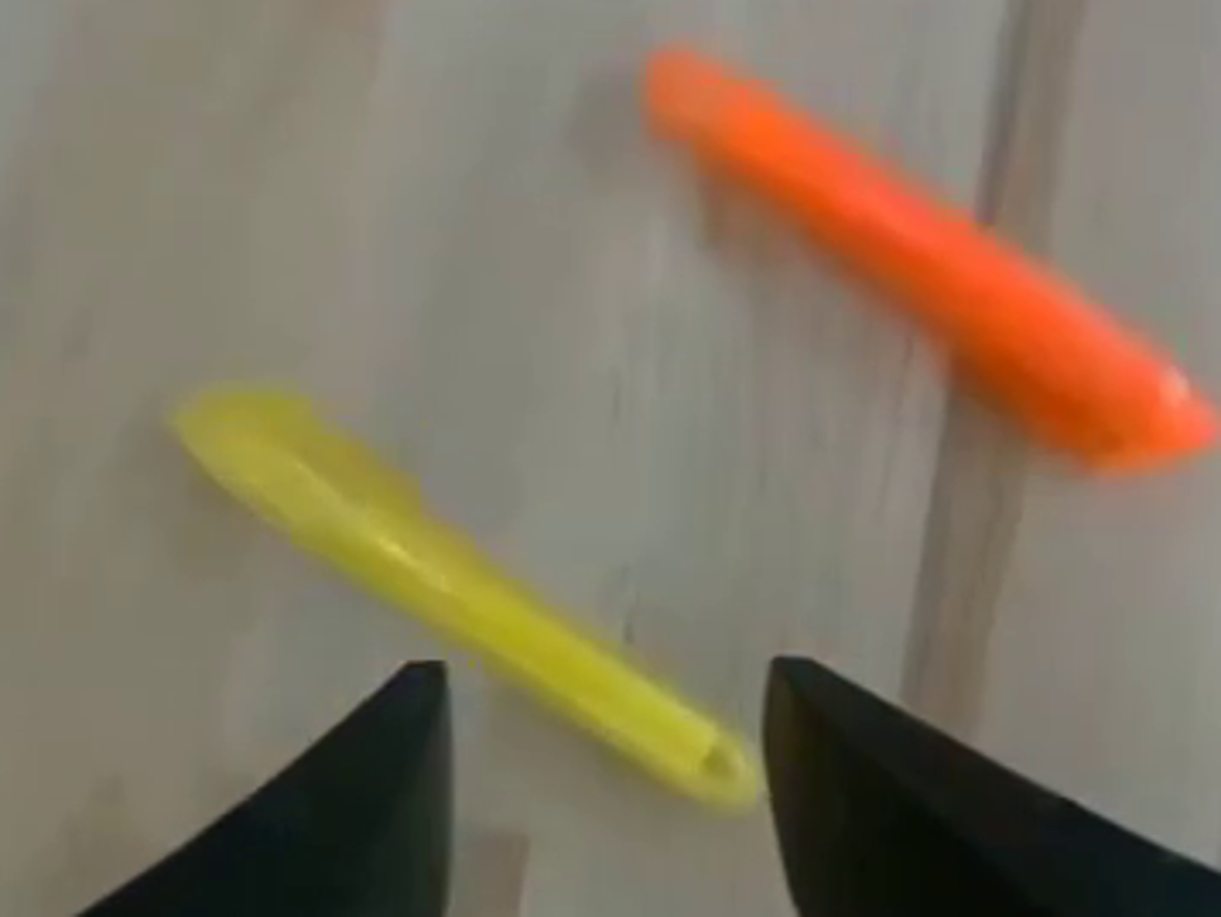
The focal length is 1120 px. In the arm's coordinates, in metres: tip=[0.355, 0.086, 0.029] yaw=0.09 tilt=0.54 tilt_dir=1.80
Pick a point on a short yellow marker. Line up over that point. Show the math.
Short yellow marker: at (460, 621)
Where the gripper would land: (630, 718)
Offset right in the picture ≈ -0.021 m
Offset up in the picture ≈ 0.012 m
Picture right, in the arm's axes = (cos(yaw), sin(yaw)) = (cos(0.09), sin(0.09)) = (0.996, 0.090)
Picture up, in the arm's axes = (-sin(yaw), cos(yaw)) = (-0.090, 0.996)
Move = offset right * picture right + offset up * picture up = -0.021 * (0.996, 0.090) + 0.012 * (-0.090, 0.996) = (-0.022, 0.010) m
Target = tip + move = (0.355, 0.086) + (-0.022, 0.010) = (0.333, 0.096) m
Length of the move = sqrt((-0.022)^2 + 0.010^2) = 0.024 m
Already lined up (within 0.02 m)? 0.024 >= 0.02, so no
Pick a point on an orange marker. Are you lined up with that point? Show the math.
Orange marker: at (921, 254)
Where the gripper would land: (630, 718)
Offset right in the picture ≈ 0.037 m
Offset up in the picture ≈ 0.058 m
Picture right, in the arm's axes = (cos(yaw), sin(yaw)) = (cos(0.09), sin(0.09)) = (0.996, 0.090)
Picture up, in the arm's axes = (-sin(yaw), cos(yaw)) = (-0.090, 0.996)
Move = offset right * picture right + offset up * picture up = 0.037 * (0.996, 0.090) + 0.058 * (-0.090, 0.996) = (0.032, 0.061) m
Target = tip + move = (0.355, 0.086) + (0.032, 0.061) = (0.387, 0.147) m
Length of the move = sqrt(0.032^2 + 0.061^2) = 0.069 m
Lined up (within 0.02 m)? 0.069 >= 0.02, so no
